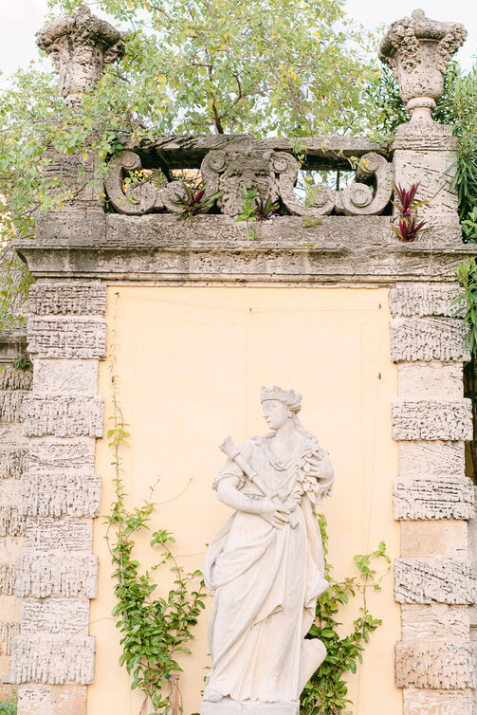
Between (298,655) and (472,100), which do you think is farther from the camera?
(472,100)

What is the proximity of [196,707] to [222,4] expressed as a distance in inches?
201

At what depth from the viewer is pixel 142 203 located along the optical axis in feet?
21.3

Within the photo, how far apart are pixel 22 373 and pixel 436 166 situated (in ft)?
13.6

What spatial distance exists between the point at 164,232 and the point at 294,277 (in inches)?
35.7

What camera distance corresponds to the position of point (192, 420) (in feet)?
20.5

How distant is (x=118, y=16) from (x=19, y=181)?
5.82ft

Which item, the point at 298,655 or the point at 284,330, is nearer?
the point at 298,655

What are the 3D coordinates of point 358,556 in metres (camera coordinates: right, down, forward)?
(0.76, 1.26, 6.07)

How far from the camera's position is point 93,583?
5.98 m

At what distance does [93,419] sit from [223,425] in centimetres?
83

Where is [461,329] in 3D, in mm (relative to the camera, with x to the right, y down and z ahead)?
(1470, -184, 6348)

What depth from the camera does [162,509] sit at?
20.1 feet

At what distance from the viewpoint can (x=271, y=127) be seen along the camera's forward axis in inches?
329

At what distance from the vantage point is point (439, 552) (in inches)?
239

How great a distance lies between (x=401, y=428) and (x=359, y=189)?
165 cm

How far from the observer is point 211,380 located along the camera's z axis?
248 inches

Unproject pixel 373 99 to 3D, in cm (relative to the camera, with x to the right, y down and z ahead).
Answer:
(117, -224, 836)

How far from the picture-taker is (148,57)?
269 inches

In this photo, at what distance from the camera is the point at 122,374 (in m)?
6.30

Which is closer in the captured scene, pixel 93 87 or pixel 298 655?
pixel 298 655
